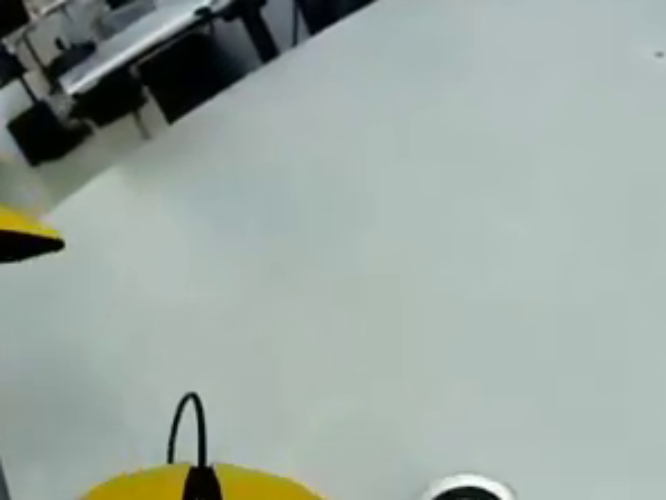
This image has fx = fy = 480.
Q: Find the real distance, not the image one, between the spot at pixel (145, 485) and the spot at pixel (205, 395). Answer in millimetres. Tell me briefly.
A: They're about 145 millimetres apart.
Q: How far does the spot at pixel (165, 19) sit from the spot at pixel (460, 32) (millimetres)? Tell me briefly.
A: About 392 millimetres.
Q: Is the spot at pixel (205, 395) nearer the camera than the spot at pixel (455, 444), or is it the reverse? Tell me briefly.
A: The spot at pixel (455, 444) is closest.
